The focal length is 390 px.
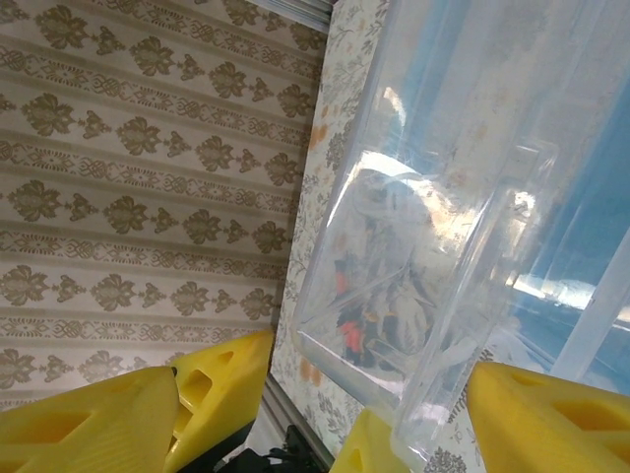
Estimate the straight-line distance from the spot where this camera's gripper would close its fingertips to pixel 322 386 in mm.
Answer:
490

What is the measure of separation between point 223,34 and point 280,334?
1.868 feet

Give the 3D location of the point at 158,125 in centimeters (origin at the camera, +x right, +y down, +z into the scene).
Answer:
(-28.5, -19.8, 68.6)

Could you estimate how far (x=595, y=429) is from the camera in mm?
70

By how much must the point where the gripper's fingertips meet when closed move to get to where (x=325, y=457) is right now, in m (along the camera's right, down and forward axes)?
(0.009, 0.259, 0.414)

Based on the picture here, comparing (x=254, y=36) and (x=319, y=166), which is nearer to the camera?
(x=319, y=166)

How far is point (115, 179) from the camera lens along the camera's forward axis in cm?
66.6

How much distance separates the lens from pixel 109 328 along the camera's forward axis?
0.688 m

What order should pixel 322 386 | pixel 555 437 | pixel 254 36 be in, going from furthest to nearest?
pixel 254 36, pixel 322 386, pixel 555 437

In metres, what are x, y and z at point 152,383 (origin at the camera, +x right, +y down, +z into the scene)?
(-0.035, 0.031, 0.080)

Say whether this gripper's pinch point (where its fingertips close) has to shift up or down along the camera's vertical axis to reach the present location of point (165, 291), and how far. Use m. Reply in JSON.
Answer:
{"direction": "down", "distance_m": 0.068}

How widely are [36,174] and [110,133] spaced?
13.2 centimetres

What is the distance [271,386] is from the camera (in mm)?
711

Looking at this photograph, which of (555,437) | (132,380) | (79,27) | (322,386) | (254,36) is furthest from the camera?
(254,36)

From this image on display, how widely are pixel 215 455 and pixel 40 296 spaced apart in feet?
2.081

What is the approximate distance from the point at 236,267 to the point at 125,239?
21.0cm

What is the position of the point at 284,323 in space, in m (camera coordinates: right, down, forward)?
(-0.060, 0.160, 0.704)

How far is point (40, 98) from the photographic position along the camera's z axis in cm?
60.9

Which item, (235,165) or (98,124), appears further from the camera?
(235,165)

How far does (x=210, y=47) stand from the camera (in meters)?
0.707

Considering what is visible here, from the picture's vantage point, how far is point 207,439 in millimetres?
147

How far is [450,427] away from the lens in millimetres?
334

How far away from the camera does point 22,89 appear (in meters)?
0.598

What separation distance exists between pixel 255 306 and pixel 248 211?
0.651ft

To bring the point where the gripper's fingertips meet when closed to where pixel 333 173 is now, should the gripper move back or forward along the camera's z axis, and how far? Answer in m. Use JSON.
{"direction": "forward", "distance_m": 0.519}

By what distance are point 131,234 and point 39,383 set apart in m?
0.295
